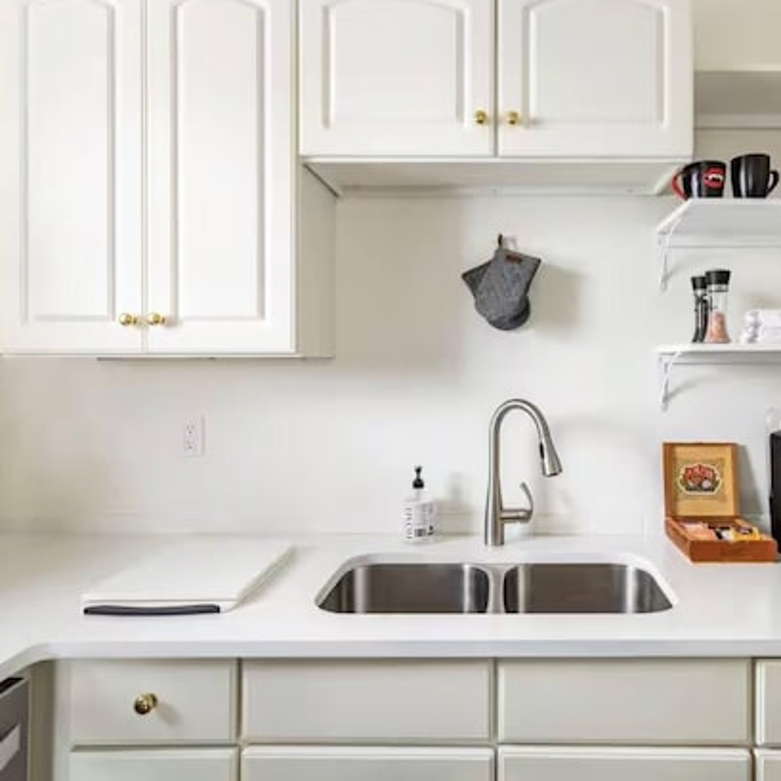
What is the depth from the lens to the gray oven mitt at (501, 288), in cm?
182.4
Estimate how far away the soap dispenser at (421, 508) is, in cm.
179.6
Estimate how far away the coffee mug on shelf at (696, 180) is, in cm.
162.3
